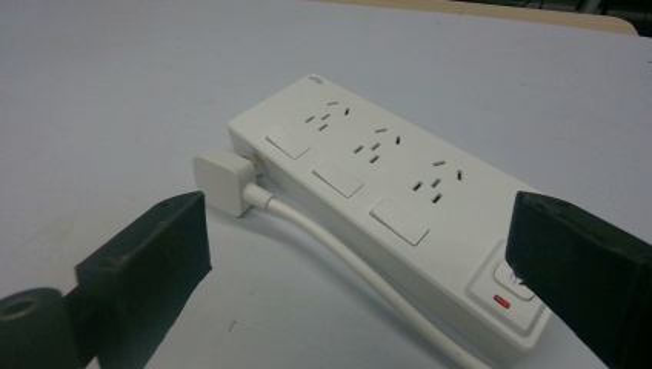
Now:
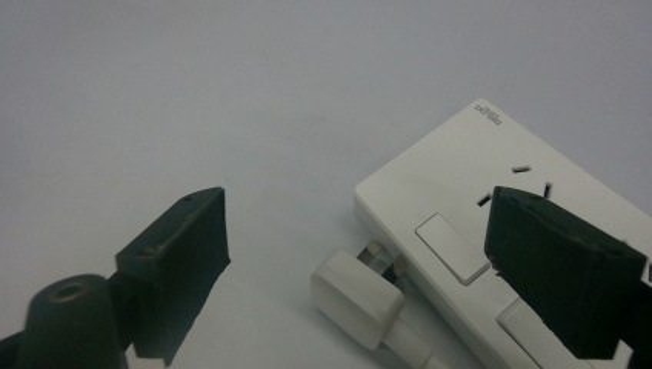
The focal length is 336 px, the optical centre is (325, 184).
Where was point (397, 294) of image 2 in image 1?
[248, 163]
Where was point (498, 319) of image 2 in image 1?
[313, 171]
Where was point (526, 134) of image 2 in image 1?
[337, 87]
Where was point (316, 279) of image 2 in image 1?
[195, 161]
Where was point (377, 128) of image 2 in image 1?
[252, 103]
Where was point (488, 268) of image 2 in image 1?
[309, 150]
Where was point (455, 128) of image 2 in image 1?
[295, 88]
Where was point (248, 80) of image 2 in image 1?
[156, 82]
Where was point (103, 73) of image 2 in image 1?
[25, 84]
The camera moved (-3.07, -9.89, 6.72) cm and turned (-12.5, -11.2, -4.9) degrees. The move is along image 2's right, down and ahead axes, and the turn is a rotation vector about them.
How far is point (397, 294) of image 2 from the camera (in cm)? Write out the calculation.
Same point in image 1: (248, 163)
Lens distortion: small
With the camera's turn undone = (248, 163) rotated by (12.5, 11.2, 4.9) degrees = (319, 85)
Disparity in y = 85 - 294 = -209 px
Pixels from centre = 85 - 184 = -99 px
Depth = (focal length * move down - pixels from centre * move ahead) / disparity = (336 * (-9.89) - (-99) * 6.72) / (-209) = (-3323.04 - (-665.28)) / (-209) = -2657.76 / (-209) = 12.7 cm
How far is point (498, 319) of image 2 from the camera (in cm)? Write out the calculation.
Same point in image 1: (313, 171)
Lens distortion: small
With the camera's turn undone = (313, 171) rotated by (12.5, 11.2, 4.9) degrees = (385, 97)
Disparity in y = 97 - 319 = -222 px
Pixels from centre = 97 - 184 = -87 px
Depth = (focal length * move down - pixels from centre * move ahead) / disparity = (336 * (-9.89) - (-87) * 6.72) / (-222) = (-3323.04 - (-584.64)) / (-222) = -2738.4 / (-222) = 12.3 cm
